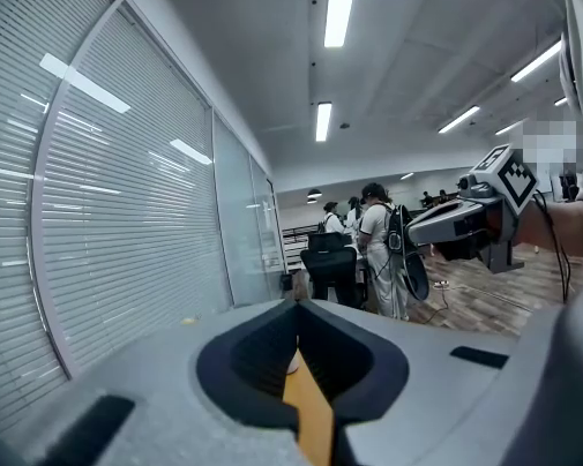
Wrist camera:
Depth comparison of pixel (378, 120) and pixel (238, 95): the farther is pixel (378, 120).
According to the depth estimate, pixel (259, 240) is 2.33 meters from the camera.
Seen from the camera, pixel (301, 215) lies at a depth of 5.16 meters.
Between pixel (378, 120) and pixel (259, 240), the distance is 4.15 meters.
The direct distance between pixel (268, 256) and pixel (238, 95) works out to 2.45 meters.
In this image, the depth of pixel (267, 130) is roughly 3.38 meters.
